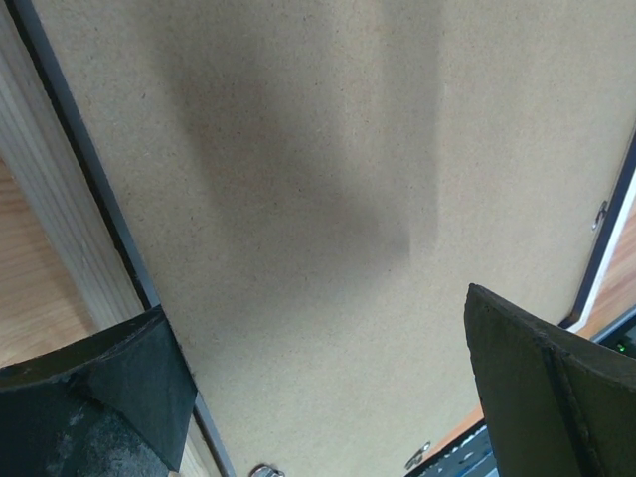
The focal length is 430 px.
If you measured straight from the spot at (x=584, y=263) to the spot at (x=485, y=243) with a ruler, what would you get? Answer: About 5.9 inches.
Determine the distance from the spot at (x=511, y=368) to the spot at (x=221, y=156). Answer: About 4.1 inches.
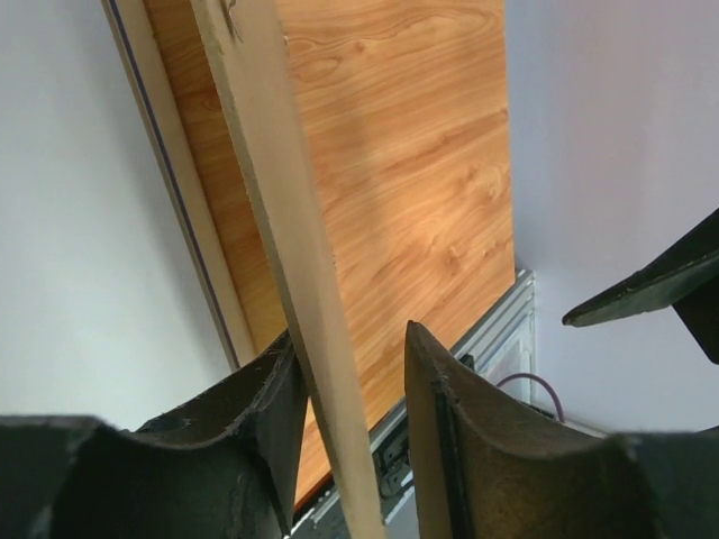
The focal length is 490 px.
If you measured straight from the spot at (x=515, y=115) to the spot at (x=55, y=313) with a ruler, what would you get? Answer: About 24.3 inches.
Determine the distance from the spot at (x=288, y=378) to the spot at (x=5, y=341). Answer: About 9.1 inches.
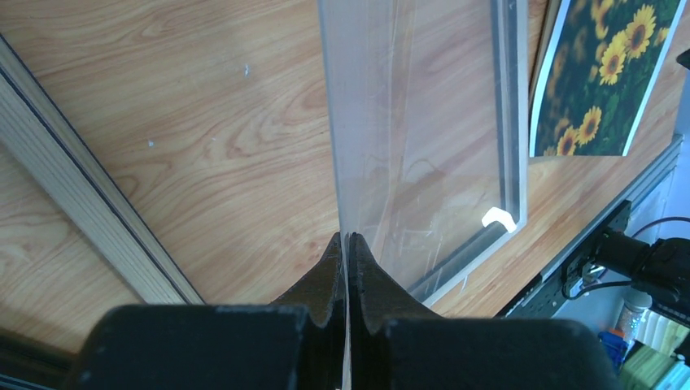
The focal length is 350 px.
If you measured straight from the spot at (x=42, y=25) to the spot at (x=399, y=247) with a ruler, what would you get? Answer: About 10.6 inches.
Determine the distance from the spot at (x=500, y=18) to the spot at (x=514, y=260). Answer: About 11.8 inches.
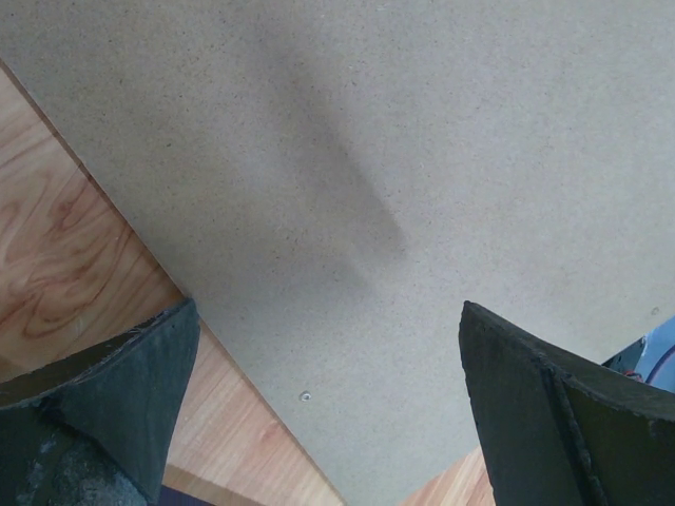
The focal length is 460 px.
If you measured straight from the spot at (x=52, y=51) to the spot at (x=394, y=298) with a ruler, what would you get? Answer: About 5.4 inches.
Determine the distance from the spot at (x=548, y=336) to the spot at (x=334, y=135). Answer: About 6.1 inches.
